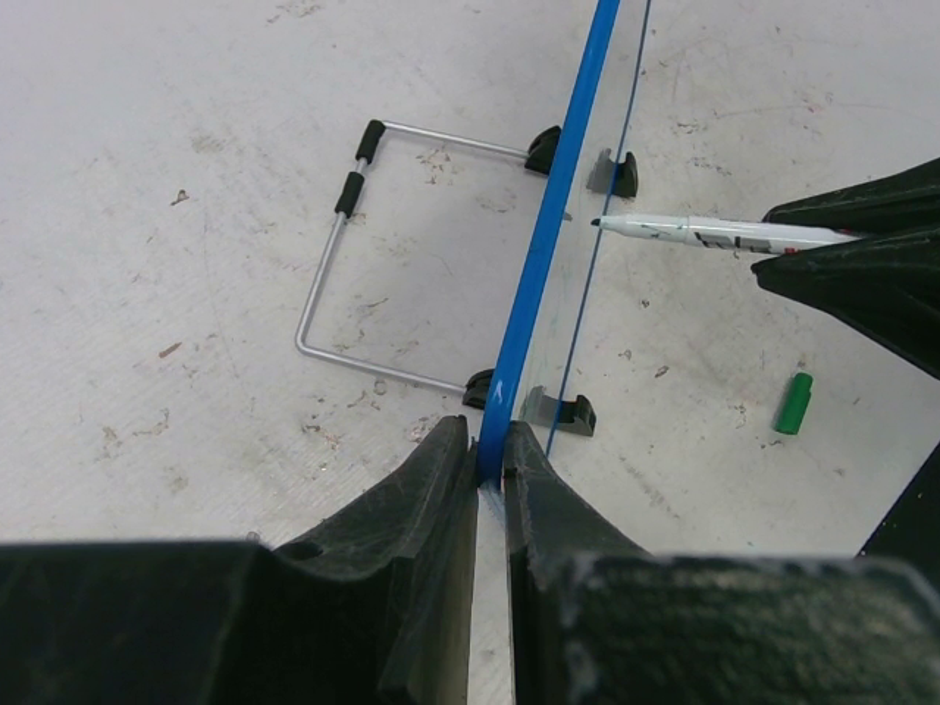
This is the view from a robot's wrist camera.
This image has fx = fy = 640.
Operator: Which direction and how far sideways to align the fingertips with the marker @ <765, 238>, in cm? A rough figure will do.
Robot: Right 9 cm.
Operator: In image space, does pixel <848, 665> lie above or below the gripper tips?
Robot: Below.
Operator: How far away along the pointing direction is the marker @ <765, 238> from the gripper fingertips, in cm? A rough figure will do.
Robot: About 8 cm.
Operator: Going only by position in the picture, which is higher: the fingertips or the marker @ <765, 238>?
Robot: The marker @ <765, 238>.
